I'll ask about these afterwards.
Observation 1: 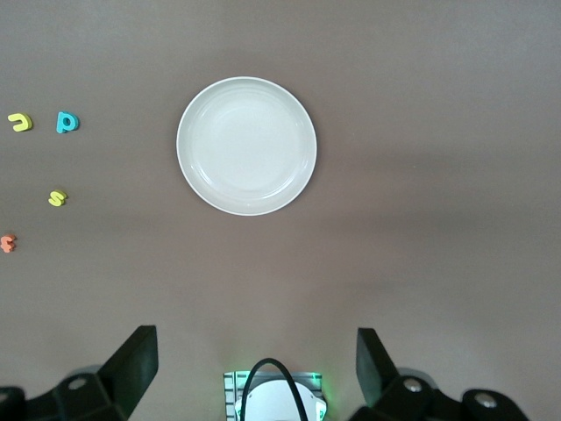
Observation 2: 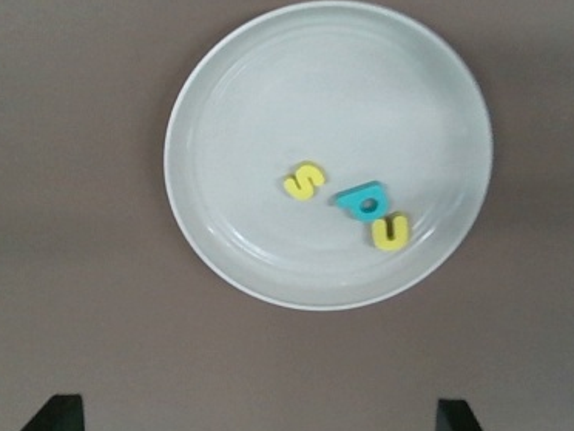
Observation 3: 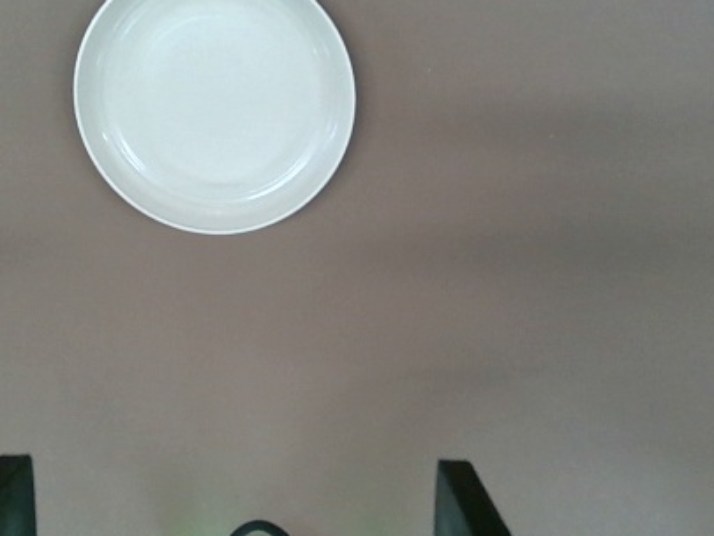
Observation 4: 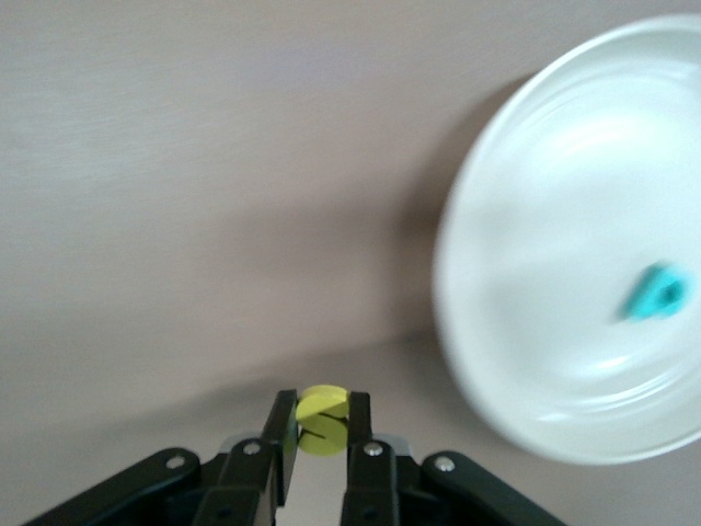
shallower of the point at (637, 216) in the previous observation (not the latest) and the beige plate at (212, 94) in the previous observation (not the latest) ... the beige plate at (212, 94) in the previous observation (not the latest)
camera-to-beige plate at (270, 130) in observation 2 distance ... 37 cm
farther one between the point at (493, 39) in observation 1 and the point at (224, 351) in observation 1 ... the point at (224, 351) in observation 1
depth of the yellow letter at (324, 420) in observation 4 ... 15 cm
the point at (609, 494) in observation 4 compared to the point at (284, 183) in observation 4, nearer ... the point at (284, 183) in observation 4
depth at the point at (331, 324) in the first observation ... 62 cm
